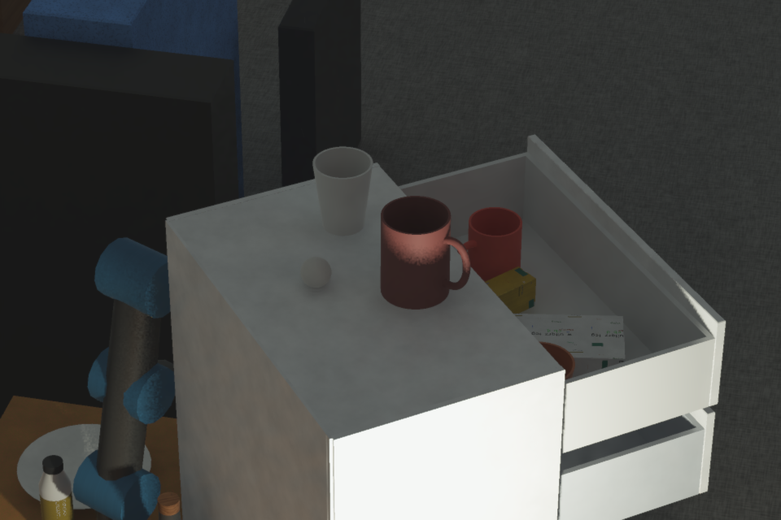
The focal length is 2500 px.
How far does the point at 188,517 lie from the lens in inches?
141.95

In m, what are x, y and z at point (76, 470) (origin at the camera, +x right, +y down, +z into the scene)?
(-0.482, 0.324, 3.833)

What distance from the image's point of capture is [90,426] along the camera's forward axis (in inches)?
153.30

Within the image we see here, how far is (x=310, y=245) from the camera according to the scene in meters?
3.288

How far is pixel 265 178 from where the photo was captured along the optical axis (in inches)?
238.33

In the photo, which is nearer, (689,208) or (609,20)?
(689,208)

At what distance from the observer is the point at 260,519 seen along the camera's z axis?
10.785 ft

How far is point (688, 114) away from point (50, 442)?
111.12 inches

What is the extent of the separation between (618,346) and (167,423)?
3.051 feet

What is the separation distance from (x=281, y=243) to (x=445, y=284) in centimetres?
25.4

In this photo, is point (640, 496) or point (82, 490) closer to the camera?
point (640, 496)

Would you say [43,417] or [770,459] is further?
[770,459]

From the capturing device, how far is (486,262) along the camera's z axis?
3.402 meters

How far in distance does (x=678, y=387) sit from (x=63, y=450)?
1106mm

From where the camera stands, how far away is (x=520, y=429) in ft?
10.128

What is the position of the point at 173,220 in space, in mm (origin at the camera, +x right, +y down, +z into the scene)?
(-289, -53, 3336)

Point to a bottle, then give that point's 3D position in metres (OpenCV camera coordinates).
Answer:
(55, 491), at (-0.488, 0.337, 3.646)

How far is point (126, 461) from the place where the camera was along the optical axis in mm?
3541
